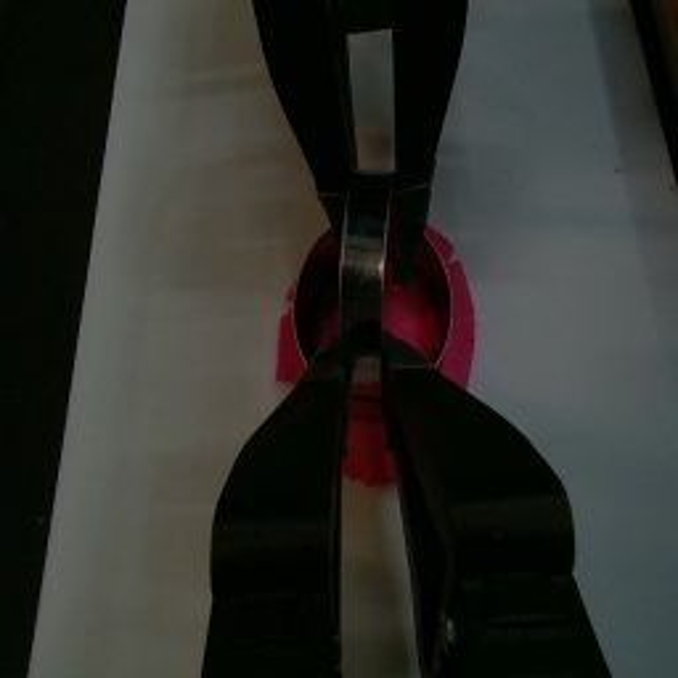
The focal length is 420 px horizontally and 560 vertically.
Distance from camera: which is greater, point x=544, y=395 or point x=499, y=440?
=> point x=544, y=395
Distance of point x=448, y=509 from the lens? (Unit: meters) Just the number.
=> 0.073
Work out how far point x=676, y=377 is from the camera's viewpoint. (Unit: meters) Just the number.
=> 0.149
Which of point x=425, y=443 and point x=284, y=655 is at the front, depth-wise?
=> point x=284, y=655
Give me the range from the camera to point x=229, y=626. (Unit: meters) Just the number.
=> 0.067
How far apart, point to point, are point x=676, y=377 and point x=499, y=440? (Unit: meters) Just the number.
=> 0.108
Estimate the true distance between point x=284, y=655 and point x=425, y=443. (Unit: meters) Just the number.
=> 0.042
